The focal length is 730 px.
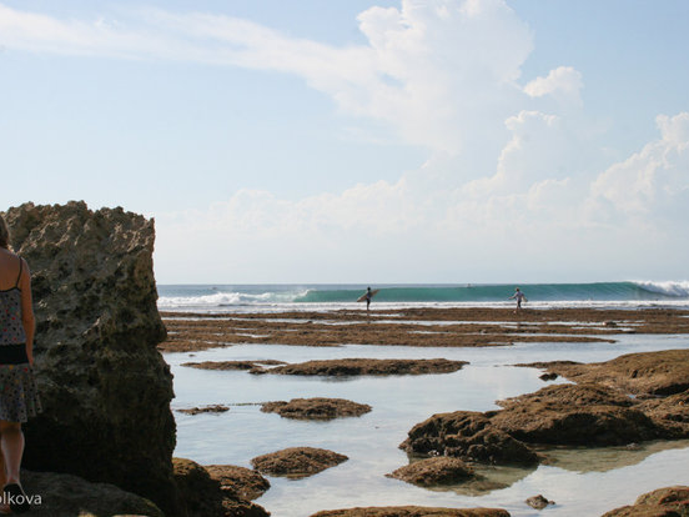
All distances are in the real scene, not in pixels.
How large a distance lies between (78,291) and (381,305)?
194ft

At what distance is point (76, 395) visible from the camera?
5.03 metres

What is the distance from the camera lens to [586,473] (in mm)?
7555

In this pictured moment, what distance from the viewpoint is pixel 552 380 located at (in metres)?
14.3

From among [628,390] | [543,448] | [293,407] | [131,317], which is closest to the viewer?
[131,317]

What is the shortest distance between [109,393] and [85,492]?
2.81ft

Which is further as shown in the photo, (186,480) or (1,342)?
(186,480)

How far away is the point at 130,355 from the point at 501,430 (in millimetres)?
4803

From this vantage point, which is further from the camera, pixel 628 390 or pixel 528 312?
pixel 528 312

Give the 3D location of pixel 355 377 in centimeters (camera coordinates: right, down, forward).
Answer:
(22, 246, 1501)

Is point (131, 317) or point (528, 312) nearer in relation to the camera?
point (131, 317)

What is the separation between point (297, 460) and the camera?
7693mm

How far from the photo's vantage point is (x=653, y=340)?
80.9ft

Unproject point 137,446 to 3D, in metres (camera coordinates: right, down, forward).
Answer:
(-1.53, 1.39, 5.36)

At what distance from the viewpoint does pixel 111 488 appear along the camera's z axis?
15.2 feet

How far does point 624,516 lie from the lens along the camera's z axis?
5.42m

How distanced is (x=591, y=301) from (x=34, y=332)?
245ft

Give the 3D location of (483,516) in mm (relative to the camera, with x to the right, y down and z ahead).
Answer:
(1062, 1968, 5574)

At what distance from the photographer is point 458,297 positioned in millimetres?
79554

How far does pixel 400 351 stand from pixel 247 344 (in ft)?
18.2

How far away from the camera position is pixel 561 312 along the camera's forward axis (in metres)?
43.6

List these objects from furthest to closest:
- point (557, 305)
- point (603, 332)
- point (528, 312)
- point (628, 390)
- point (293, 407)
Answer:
point (557, 305) → point (528, 312) → point (603, 332) → point (628, 390) → point (293, 407)

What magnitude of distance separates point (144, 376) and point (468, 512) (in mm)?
2655
